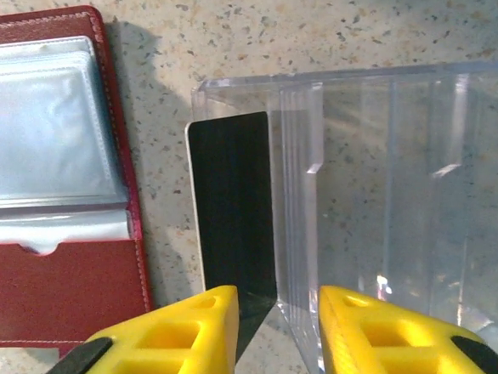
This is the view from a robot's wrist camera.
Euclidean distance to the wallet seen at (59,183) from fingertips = 0.112 m.
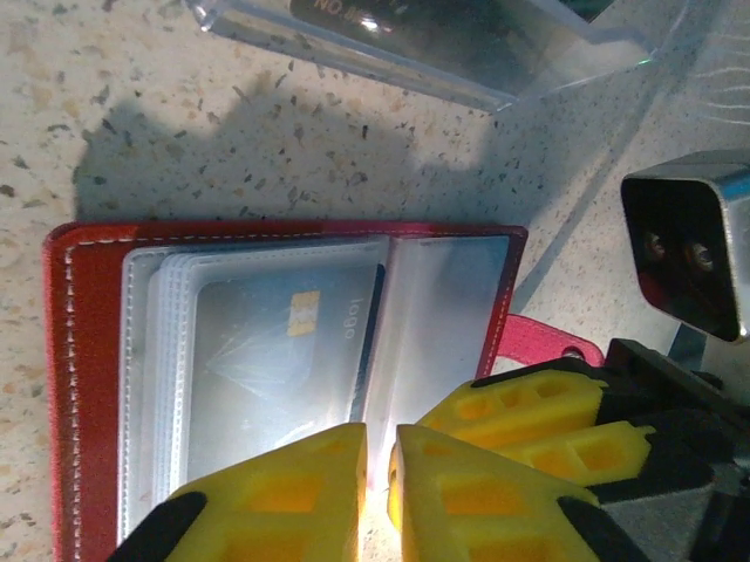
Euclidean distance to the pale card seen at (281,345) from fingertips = 0.032 m.
